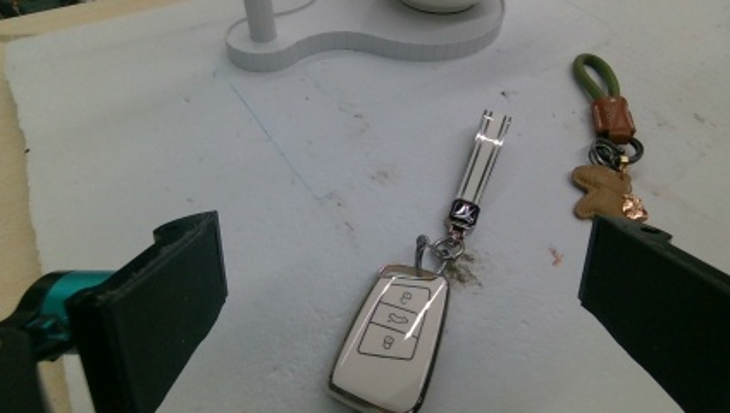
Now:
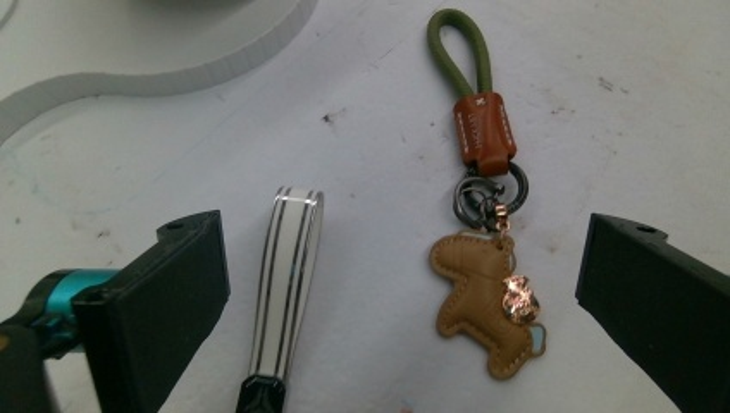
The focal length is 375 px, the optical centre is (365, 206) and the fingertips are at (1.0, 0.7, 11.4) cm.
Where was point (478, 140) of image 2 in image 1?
[610, 119]
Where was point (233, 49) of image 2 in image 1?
[452, 40]
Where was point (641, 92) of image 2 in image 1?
[725, 127]
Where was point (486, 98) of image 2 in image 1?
[617, 99]
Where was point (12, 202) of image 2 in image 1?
[303, 88]
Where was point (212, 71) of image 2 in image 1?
[435, 51]
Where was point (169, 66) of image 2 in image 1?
[411, 41]
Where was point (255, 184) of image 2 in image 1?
[455, 115]
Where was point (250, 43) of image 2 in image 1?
[463, 41]
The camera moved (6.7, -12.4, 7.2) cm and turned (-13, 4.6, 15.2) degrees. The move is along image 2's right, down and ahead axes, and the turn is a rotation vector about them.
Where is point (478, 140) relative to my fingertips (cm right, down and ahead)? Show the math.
Match in image 1: (610, 119)
Lens distortion: small
Corrected for the turn = (610, 119) rotated by (13, -4.6, -15.2) degrees = (548, -33)
Parallax in y = -33 − 140 = -173 px
Pixels from centre = -33 − 206 = -239 px
Depth = (focal length × move down − pixels from centre × move ahead) / parallax = (375 × (-12.4) − (-239) × 7.2) / (-173) = (-4650 − (-1720.8)) / (-173) = -2929.2 / (-173) = 16.9 cm
Right of the camera = (x − centre x) × depth / focal length = (478 − 365) × 16.9 / 375 = 5.1 cm
Down from the camera = (y − centre y) × depth / focal length = (140 − 206) × 16.9 / 375 = -3.0 cm
From the fingertips = (right, down, depth) − fingertips = (5.1, -3.0, 16.9) − (1.0, 0.7, 11.4) = (4.1, -3.7, 5.5) cm
Between the fingers? no
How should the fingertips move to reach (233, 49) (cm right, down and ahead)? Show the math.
Match in image 1: (452, 40)
Lens distortion: small
Corrected for the turn = (452, 40) rotated by (13, -4.6, -15.2) degrees = (367, -88)
Parallax in y = -88 − 49 = -137 px
Pixels from centre = -88 − 206 = -294 px
Depth = (focal length × move down − pixels from centre × move ahead) / parallax = (375 × (-12.4) − (-294) × 7.2) / (-137) = (-4650 − (-2116.8)) / (-137) = -2533.2 / (-137) = 18.5 cm
Right of the camera = (x − centre x) × depth / focal length = (233 − 365) × 18.5 / 375 = -6.5 cm
Down from the camera = (y − centre y) × depth / focal length = (49 − 206) × 18.5 / 375 = -7.7 cm
From the fingertips = (right, down, depth) − fingertips = (-6.5, -7.7, 18.5) − (1.0, 0.7, 11.4) = (-7.5, -8.4, 7.1) cm
Between the fingers? no
